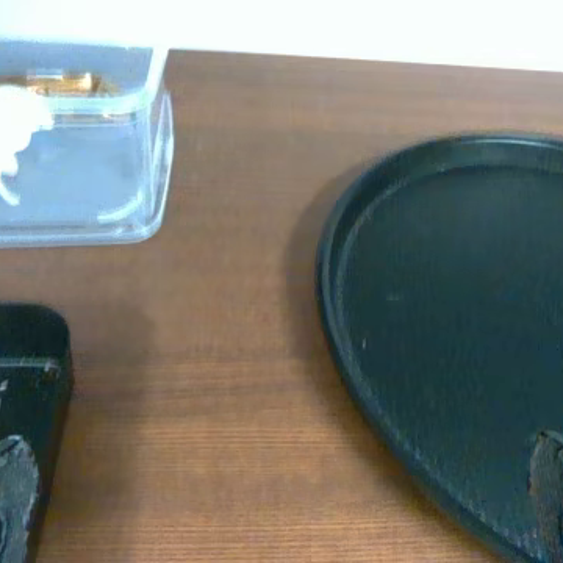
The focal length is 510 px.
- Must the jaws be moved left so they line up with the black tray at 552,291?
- no
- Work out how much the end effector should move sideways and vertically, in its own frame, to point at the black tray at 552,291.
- right 18.3 cm and down 8.7 cm
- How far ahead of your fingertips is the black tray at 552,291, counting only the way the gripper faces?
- 24.0 cm
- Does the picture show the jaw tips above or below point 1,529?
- above
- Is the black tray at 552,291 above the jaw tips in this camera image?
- yes
